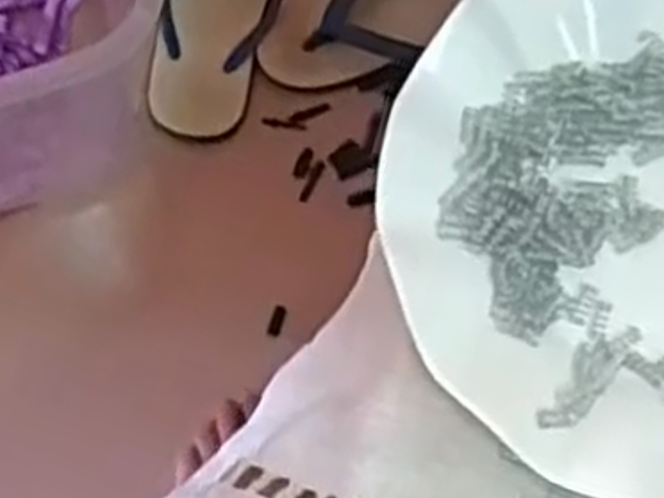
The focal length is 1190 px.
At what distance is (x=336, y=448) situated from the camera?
0.385m

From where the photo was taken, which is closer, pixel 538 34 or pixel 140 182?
pixel 538 34

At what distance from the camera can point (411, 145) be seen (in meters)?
0.376

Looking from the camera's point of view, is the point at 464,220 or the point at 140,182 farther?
the point at 140,182

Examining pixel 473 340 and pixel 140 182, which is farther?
pixel 140 182

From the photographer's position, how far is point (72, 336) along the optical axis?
0.971 m

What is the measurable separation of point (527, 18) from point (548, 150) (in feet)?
0.148

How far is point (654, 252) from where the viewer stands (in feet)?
1.278

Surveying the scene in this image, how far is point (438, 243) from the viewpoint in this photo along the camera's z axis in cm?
37.2

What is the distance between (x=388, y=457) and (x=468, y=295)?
2.19 inches

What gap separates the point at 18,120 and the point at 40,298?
0.492 feet

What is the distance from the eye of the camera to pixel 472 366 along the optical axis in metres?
0.359

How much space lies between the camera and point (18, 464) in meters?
0.956

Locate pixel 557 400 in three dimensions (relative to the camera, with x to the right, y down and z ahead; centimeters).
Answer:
(6.7, 4.5, 36.3)

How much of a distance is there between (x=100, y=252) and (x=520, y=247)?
0.636 metres

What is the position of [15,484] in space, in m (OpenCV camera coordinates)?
(-0.257, 0.191, 0.955)

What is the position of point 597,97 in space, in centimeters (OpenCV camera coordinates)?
(8.7, -5.0, 39.9)

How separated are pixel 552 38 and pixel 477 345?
11.0 centimetres

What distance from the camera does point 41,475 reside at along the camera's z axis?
970mm

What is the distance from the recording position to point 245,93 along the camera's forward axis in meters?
0.922

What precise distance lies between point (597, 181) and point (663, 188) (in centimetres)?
2.2
